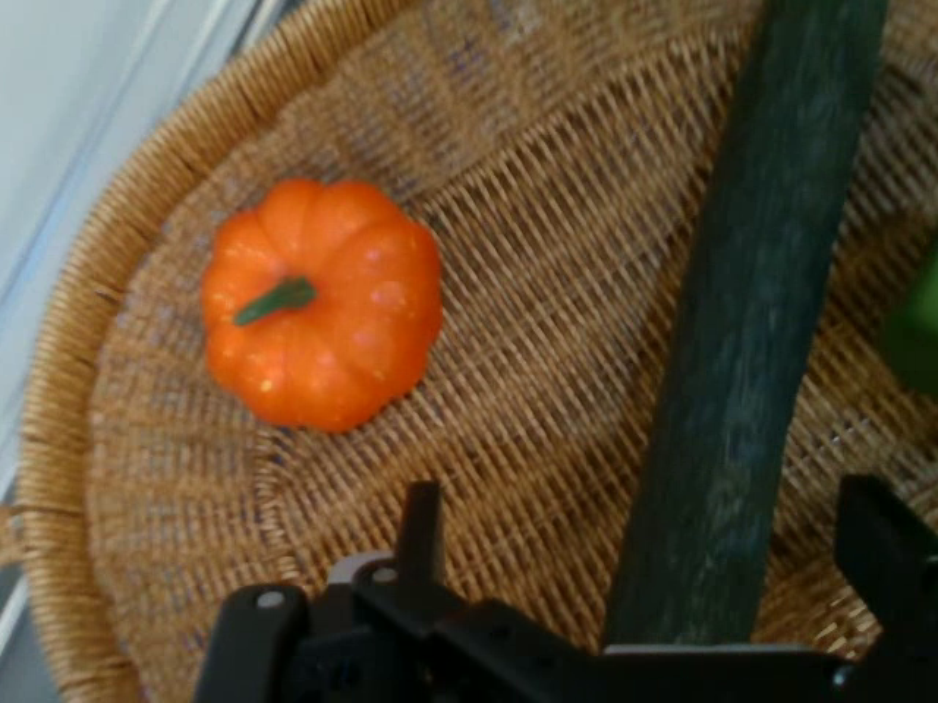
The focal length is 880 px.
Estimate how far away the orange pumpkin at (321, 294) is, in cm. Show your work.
Physical size ≈ 7.7 cm
Endpoints: (321, 185), (321, 429)
Size in pixels = 429 − 185 = 244 px
Distance = focal length × physical size ÷ size in pixels = 880 × 7.7 ÷ 244 = 27.8 cm
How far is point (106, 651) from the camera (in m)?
0.256
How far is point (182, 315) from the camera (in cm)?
30.0
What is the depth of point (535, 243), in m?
0.309
